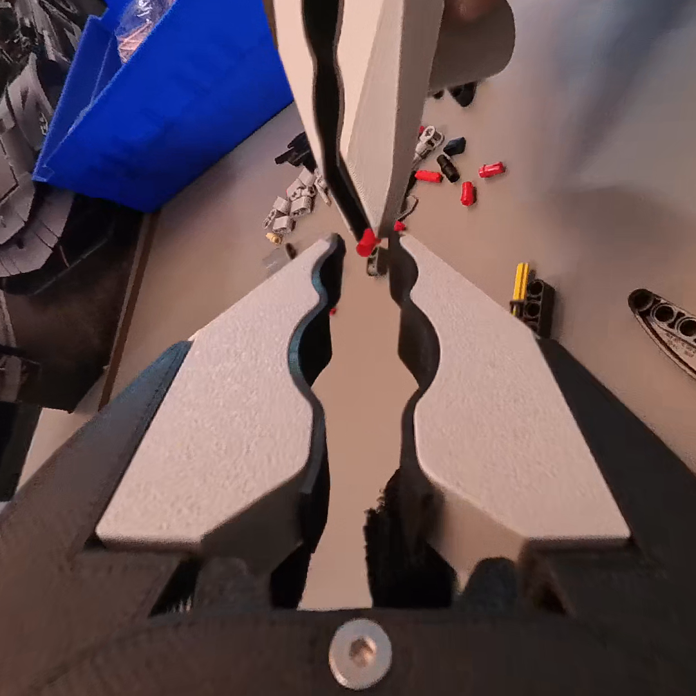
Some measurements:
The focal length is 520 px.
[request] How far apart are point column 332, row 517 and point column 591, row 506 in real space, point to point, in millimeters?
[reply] About 180 millimeters.
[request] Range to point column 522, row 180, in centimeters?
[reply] About 20.6 centimeters.
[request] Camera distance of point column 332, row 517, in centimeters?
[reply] About 23.7 centimeters.
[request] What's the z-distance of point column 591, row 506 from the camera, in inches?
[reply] About 2.7 inches.
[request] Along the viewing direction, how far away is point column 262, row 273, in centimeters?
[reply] About 33.2 centimeters.
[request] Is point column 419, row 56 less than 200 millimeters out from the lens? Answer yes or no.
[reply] Yes.
